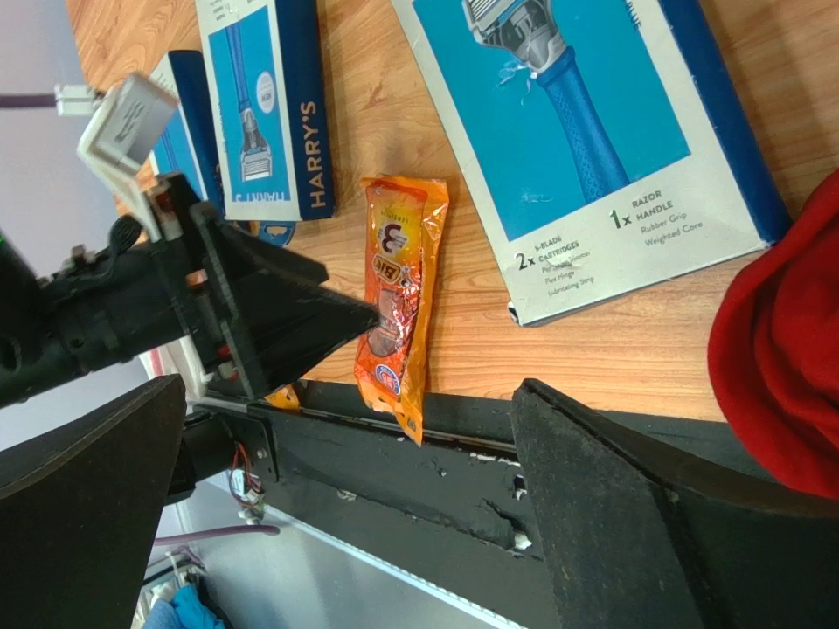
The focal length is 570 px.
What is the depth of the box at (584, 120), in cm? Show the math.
Actual size: about 11.6 cm
Endpoints: (462, 168), (723, 68)
Size in the image = sqrt((723 - 462)^2 + (168 - 68)^2) = 280 px
Depth = focal length * actual size / size in the image = 570 * 11.6 / 280 = 23.6 cm
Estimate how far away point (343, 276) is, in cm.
44.2
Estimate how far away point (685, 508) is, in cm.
6.9
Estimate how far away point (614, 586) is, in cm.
8.8
